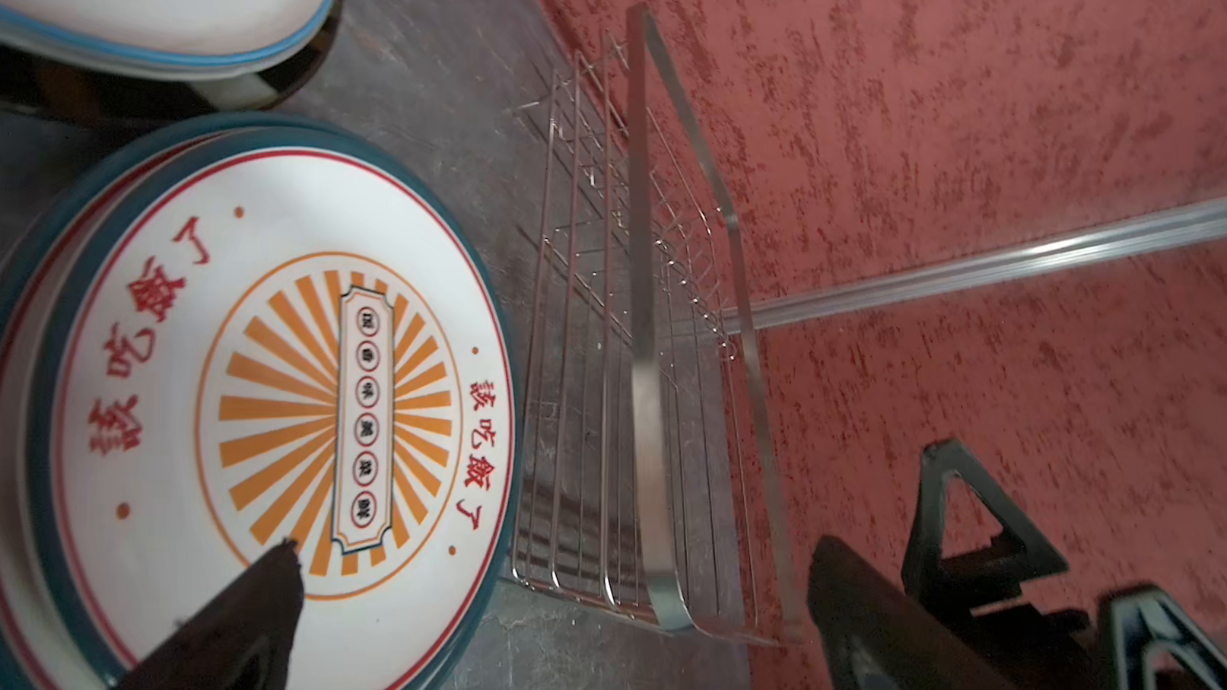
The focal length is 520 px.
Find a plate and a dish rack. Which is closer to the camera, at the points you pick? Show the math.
Plate: pixel (274, 366), depth ≈ 16.6 cm
Dish rack: pixel (655, 537), depth ≈ 20.7 cm
Depths: 16.6 < 20.7
Answer: plate
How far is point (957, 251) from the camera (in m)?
0.802
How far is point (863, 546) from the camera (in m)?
0.720
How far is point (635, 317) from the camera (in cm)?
25.8
